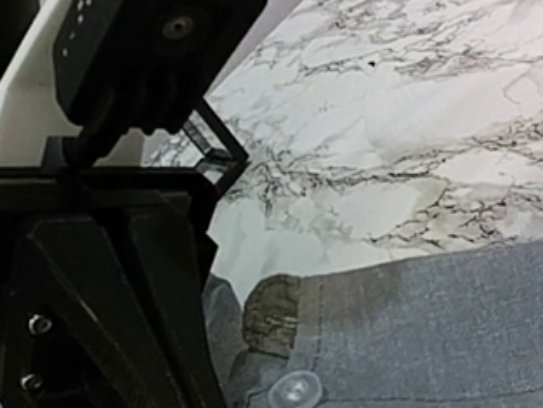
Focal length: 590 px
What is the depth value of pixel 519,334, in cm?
12.7
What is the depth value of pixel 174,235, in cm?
15.5
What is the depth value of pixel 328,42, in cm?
57.8
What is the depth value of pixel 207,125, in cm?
52.5
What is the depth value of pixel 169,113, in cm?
14.5
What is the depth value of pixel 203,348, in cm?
13.6
